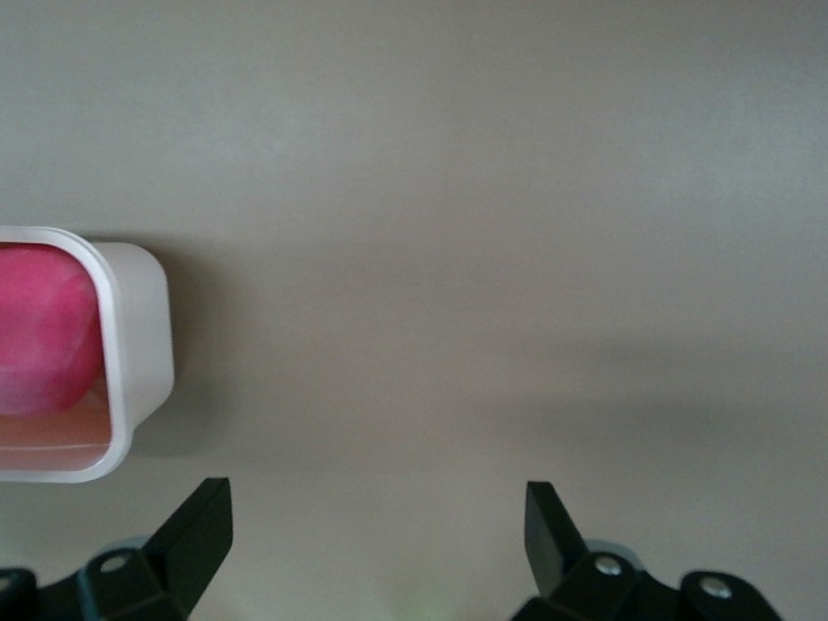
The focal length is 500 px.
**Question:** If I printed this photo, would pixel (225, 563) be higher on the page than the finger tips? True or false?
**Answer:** false

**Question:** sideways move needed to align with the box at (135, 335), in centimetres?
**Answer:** left by 25.2 centimetres

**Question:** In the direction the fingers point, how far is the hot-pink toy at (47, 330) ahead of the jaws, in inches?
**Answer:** ~10.5 inches

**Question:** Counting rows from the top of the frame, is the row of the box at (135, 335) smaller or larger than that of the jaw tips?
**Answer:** smaller

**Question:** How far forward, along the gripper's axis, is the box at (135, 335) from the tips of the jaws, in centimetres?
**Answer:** ~31.0 centimetres

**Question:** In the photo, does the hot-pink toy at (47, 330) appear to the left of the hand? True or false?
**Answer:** true

